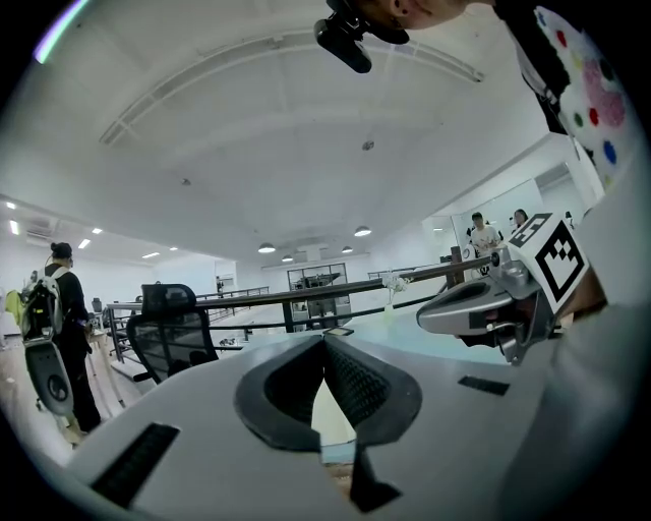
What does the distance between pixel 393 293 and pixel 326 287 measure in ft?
1.522

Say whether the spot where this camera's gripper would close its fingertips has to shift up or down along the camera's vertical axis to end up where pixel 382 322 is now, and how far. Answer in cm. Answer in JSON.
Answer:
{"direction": "down", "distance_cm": 34.2}

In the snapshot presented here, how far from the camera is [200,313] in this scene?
756 mm

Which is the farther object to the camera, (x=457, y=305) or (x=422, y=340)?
(x=422, y=340)

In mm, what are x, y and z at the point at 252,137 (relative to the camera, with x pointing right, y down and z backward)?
(-1183, -2021, -2021)

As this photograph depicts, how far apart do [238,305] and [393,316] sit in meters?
1.062

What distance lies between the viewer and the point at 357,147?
91.50 inches

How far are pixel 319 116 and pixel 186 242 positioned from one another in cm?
381.8

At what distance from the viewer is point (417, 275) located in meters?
1.059

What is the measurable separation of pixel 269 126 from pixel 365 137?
158.5 cm

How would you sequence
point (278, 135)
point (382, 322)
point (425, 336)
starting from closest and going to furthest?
point (425, 336), point (382, 322), point (278, 135)

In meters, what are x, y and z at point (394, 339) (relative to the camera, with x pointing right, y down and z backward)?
(0.326, 0.374, -0.626)

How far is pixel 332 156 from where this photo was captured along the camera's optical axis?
2.533 m

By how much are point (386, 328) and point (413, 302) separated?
17.49 inches

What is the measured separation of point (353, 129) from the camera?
6.585ft

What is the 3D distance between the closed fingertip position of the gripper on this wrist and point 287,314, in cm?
103.8

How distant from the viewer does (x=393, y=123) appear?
1.818m

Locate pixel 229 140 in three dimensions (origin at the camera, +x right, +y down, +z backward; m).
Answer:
(-1.591, -1.992, -1.953)

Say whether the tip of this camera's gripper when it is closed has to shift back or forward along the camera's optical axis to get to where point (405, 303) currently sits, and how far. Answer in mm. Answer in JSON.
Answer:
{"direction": "forward", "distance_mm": 948}

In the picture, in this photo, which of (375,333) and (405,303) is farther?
(405,303)

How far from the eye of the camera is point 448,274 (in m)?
1.063

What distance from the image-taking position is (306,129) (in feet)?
6.617

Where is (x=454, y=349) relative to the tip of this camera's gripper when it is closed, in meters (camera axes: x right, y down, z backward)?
(0.459, 0.272, -0.292)

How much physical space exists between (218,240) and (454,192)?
579.2 cm

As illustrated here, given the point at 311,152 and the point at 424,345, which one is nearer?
the point at 424,345

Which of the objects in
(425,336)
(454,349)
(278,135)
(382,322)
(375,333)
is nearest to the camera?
(454,349)

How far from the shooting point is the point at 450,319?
12.5 centimetres
